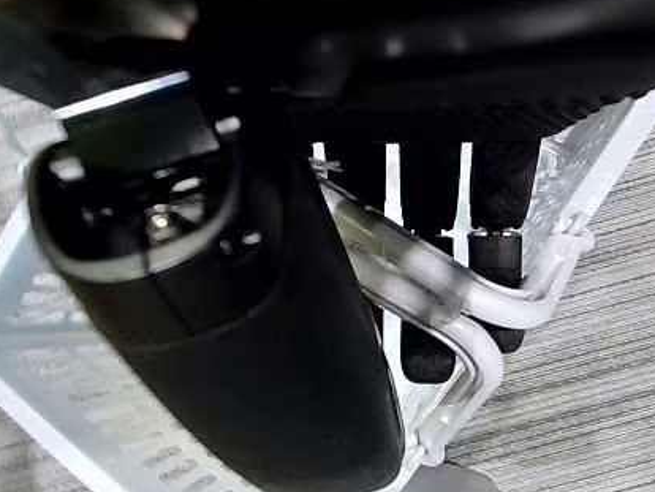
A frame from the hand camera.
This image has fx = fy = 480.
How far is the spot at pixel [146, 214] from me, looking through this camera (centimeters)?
The camera is 5.7 cm from the spot at pixel [146, 214].
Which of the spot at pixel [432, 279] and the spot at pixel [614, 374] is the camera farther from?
I'd go with the spot at pixel [614, 374].
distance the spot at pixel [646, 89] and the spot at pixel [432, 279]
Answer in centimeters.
5.3 cm
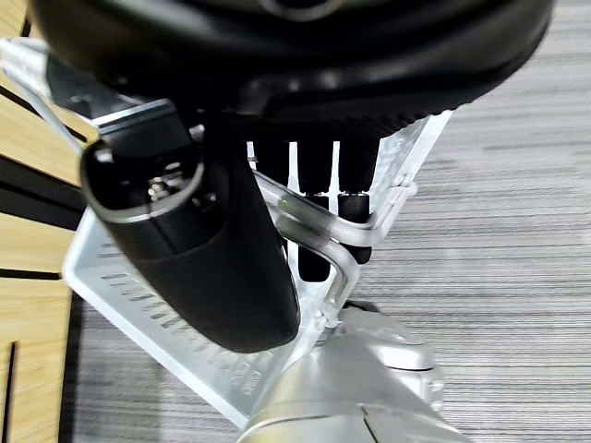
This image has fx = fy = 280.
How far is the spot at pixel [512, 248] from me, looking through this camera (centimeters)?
The camera is 58.1 cm from the spot at pixel [512, 248].
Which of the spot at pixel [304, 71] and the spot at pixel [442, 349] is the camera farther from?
I'd go with the spot at pixel [442, 349].
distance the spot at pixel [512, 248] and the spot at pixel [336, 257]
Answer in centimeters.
64.3 cm
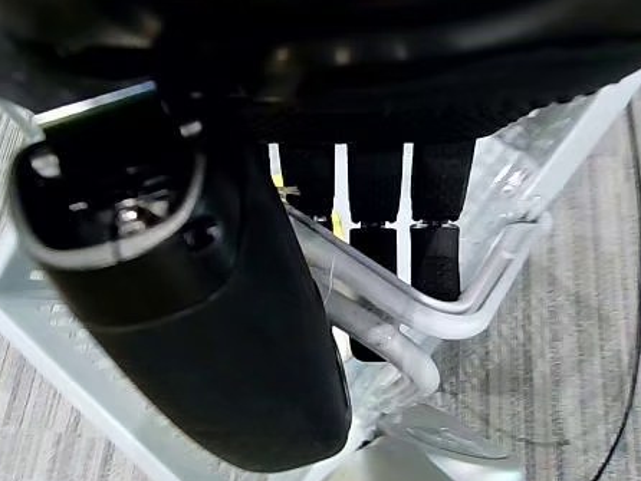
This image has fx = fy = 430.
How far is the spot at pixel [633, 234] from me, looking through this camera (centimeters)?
The camera is 59.3 cm from the spot at pixel [633, 234].
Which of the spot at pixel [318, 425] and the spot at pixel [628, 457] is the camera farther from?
I'd go with the spot at pixel [628, 457].
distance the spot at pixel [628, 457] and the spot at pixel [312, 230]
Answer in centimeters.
61.0 cm
